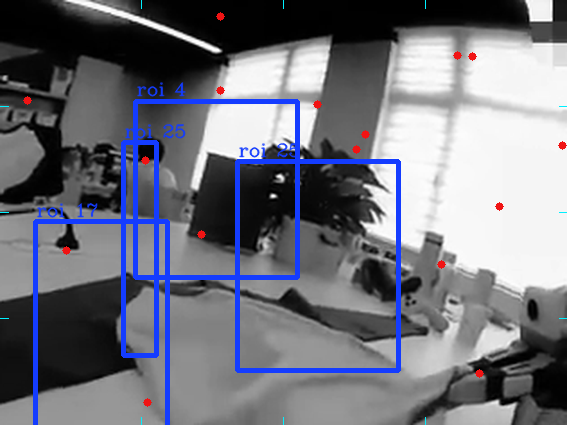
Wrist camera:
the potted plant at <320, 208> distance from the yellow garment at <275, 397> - 81 centimetres
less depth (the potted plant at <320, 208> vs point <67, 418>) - Point <67, 418>
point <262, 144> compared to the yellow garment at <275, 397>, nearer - The yellow garment at <275, 397>
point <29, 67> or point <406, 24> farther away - Point <29, 67>
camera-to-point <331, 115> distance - 320 centimetres
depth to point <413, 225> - 257 centimetres
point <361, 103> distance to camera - 298 centimetres
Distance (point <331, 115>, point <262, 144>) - 87 centimetres
